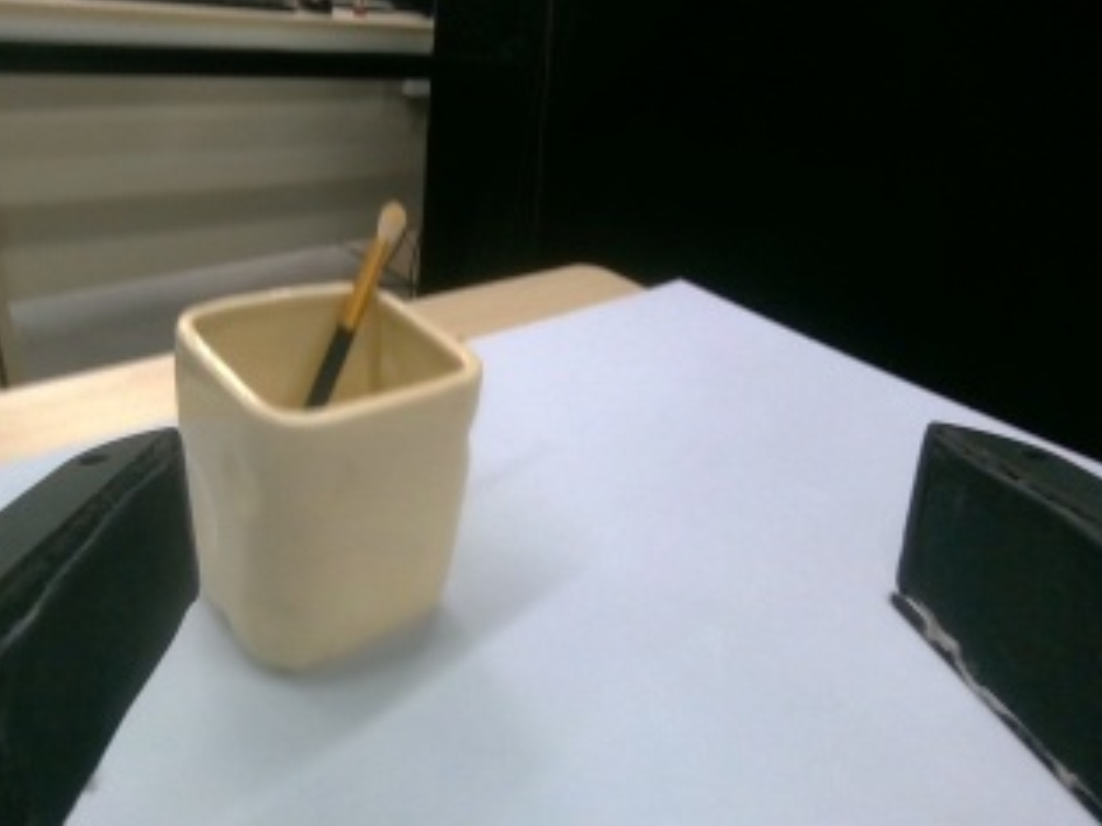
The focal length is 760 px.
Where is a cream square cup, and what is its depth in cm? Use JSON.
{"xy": [327, 481], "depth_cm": 21.4}
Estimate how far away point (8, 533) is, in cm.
6.0
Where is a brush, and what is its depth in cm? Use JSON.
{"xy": [355, 313], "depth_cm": 27.8}
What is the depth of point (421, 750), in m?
0.244
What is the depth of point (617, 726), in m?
0.263
